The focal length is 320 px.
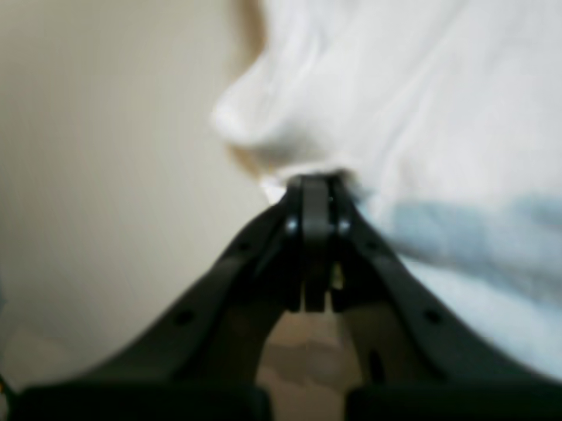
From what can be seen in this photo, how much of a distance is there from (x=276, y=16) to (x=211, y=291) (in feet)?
0.337

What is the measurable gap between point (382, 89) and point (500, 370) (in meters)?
0.094

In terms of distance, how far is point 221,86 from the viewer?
0.454 feet

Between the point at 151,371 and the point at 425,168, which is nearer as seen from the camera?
the point at 151,371

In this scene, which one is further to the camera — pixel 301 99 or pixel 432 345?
pixel 301 99

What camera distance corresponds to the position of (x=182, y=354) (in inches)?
2.18

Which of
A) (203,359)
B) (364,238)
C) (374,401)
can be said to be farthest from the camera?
(364,238)

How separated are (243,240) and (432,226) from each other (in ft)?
0.219

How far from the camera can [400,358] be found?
62mm

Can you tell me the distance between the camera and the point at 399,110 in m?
0.110

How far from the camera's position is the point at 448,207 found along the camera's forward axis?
0.105m

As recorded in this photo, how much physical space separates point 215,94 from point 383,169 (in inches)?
3.12

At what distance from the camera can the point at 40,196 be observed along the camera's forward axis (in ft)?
0.872

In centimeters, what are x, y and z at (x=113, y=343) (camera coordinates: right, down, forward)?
(-14.3, 11.5, 28.6)

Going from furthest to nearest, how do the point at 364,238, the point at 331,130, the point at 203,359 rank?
the point at 331,130 → the point at 364,238 → the point at 203,359

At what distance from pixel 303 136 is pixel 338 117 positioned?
15 mm

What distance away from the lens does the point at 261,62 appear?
126 millimetres

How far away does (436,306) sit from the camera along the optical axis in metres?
0.064

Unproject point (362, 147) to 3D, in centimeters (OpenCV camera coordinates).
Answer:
(3.1, -2.4, 11.8)

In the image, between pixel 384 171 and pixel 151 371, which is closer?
pixel 151 371

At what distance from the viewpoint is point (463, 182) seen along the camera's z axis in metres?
0.103

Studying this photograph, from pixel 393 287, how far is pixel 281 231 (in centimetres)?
3.8

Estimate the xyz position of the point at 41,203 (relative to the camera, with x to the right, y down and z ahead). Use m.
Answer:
(-0.187, -0.005, 0.268)
